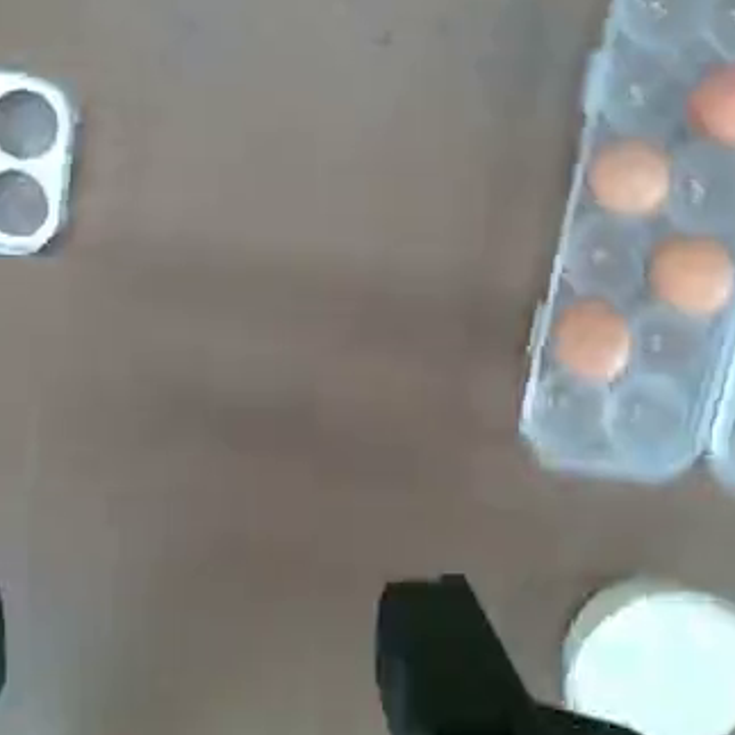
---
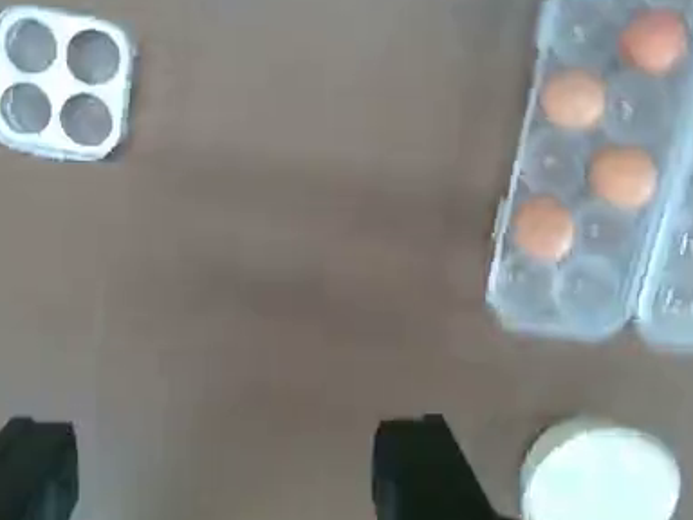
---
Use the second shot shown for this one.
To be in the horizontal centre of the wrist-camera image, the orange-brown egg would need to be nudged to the left.
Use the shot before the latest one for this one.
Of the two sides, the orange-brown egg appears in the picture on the right.
